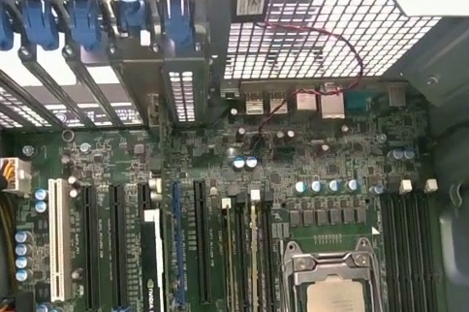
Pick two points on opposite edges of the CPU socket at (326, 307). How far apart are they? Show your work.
Actual span ≈ 7.5 cm
Opposite edges: (283, 310), (381, 305)
Apparent span = √((381 - 283)² + (310 - 305)²) = 98 px
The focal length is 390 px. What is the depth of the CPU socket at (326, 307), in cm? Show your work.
Depth = focal length · actual span / apparent span = 390 · 7.5 / 98 = 29.8 cm
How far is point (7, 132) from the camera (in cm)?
27.7
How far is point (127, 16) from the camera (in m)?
0.173
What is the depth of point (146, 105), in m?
0.241
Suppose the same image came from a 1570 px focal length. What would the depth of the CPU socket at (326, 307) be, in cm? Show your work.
Depth = focal length · actual span / apparent span = 1570 · 7.5 / 98 = 120.2 cm
